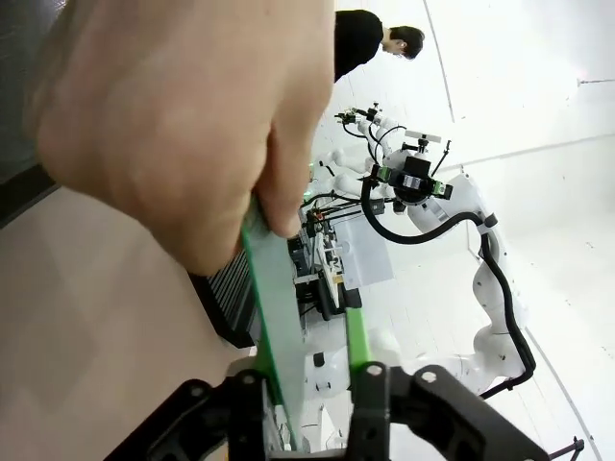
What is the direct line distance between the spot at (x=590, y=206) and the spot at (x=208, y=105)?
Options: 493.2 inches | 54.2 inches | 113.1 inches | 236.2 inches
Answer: 236.2 inches
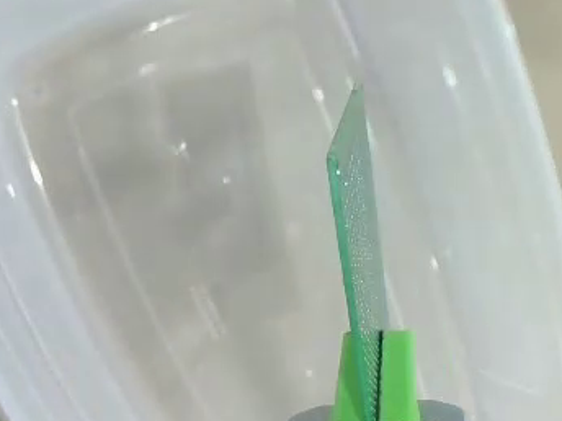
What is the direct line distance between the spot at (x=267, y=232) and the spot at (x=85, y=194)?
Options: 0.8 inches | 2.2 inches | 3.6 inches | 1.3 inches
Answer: 3.6 inches
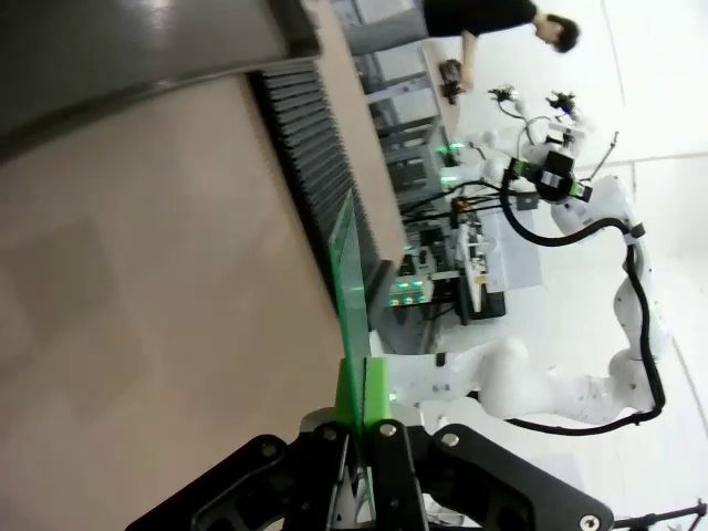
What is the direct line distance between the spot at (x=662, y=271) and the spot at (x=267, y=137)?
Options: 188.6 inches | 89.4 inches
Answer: 188.6 inches
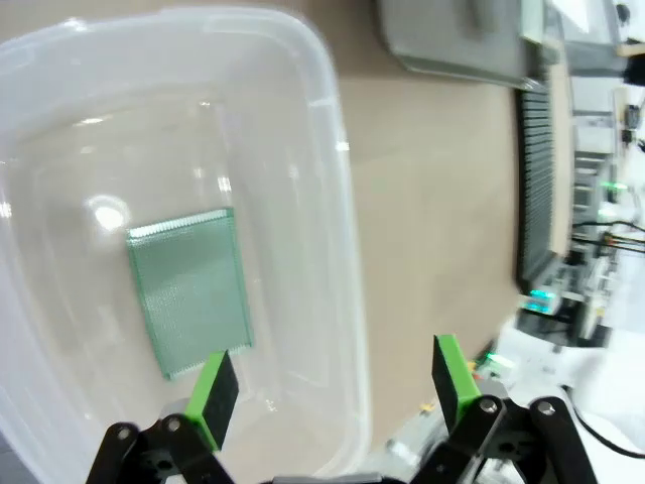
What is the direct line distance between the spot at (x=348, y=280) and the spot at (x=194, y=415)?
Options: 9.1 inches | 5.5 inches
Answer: 5.5 inches
